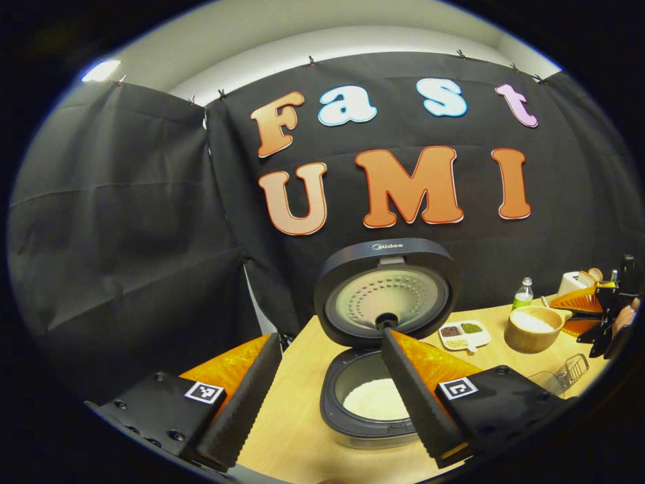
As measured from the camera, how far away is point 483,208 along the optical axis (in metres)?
0.604

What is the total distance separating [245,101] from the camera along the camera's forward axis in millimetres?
887

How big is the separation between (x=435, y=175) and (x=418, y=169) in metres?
0.067

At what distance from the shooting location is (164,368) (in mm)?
474

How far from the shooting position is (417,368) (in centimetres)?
8.5

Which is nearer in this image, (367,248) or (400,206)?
(367,248)

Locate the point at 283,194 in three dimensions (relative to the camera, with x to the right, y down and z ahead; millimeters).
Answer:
(-174, -239, 920)

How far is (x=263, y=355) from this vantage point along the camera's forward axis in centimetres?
10.8

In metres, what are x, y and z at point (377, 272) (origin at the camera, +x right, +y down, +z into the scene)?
(0.077, 0.049, 0.291)

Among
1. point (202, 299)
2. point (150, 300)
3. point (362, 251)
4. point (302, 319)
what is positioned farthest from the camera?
point (302, 319)

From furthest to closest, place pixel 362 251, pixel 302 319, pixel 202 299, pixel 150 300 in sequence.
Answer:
pixel 302 319
pixel 202 299
pixel 150 300
pixel 362 251

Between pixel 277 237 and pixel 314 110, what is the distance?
71.3 centimetres

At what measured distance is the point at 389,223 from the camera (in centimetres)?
75.5

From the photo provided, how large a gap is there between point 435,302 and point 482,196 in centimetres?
56.0

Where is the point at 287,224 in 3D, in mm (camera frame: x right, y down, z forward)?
(-158, -87, 950)

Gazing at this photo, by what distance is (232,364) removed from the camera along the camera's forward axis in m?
0.093

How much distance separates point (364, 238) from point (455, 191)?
0.403 m

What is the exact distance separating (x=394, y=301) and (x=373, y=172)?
574 millimetres

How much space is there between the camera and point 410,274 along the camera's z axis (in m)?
0.285

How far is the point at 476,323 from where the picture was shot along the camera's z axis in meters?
0.559

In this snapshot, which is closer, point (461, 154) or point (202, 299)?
point (461, 154)

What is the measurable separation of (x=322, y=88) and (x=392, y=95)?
32.1 centimetres

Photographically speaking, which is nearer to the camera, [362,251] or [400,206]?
[362,251]
